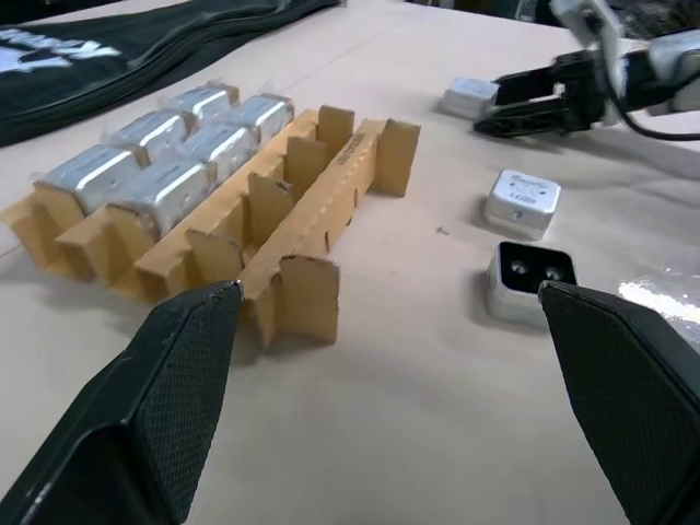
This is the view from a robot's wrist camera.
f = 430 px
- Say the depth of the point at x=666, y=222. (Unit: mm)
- About 285 millimeters
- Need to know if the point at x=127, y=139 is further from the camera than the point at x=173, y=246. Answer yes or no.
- Yes
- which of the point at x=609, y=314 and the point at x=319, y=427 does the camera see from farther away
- The point at x=319, y=427
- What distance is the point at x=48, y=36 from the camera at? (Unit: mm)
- About 419 millimeters
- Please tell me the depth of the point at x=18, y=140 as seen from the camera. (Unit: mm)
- About 318 millimeters
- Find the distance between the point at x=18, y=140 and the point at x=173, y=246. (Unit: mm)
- About 232 millimeters
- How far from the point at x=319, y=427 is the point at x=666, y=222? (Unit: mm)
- About 269 millimeters
